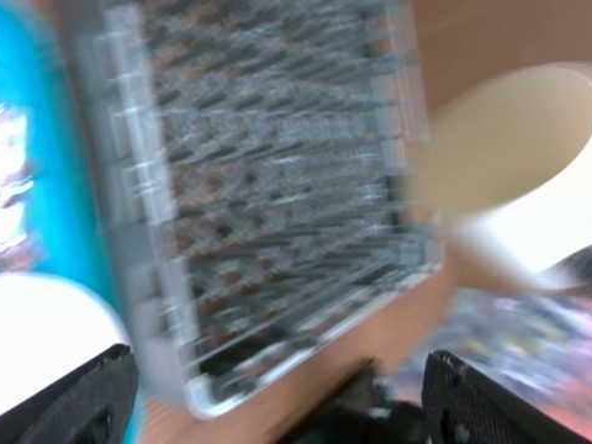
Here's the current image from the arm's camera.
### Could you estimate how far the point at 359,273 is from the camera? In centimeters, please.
About 62.5 cm from the camera.

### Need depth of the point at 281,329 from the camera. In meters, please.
0.473 m or so.

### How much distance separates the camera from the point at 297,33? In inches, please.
The depth is 21.9 in.

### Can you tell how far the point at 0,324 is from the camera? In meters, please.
Depth: 0.291 m.

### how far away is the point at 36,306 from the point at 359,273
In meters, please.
0.440 m or so.

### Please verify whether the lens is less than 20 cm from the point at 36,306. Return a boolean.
False

